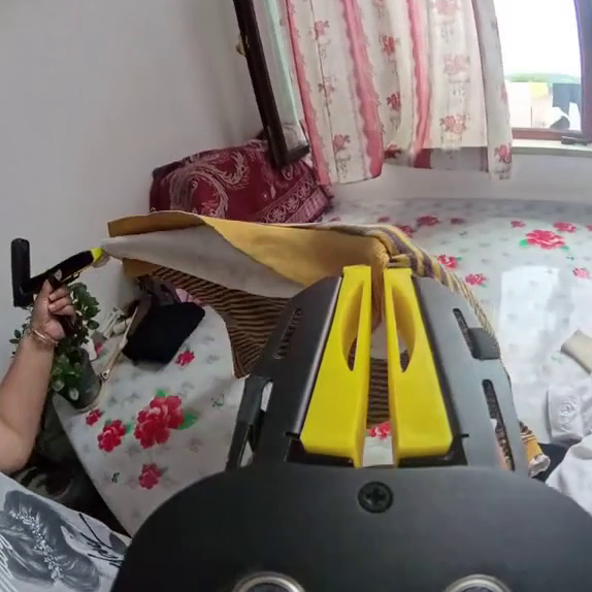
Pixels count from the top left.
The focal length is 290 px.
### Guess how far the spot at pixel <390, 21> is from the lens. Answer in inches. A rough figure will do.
Approximately 36 in

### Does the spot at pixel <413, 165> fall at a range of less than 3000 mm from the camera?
Yep

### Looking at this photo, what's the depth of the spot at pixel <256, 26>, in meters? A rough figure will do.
Approximately 1.07 m

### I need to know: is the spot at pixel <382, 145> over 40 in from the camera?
Yep

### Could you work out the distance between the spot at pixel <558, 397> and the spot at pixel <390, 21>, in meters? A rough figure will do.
Approximately 1.62 m

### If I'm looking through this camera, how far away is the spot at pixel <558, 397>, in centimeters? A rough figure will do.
Approximately 44 cm

